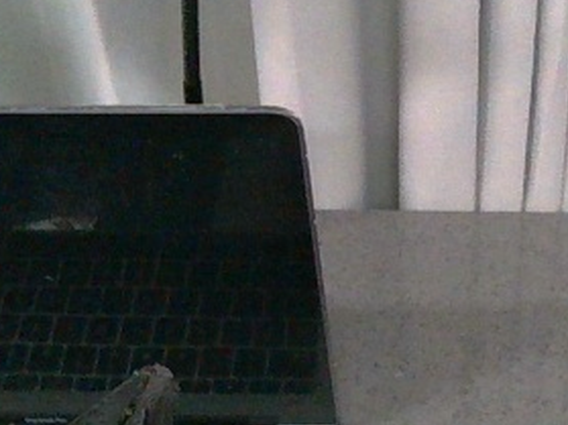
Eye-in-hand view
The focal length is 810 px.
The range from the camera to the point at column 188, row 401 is 0.429 m.
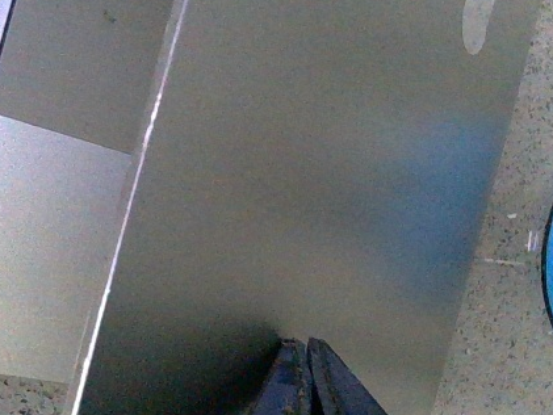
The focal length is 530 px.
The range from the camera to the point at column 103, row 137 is 0.178 m.
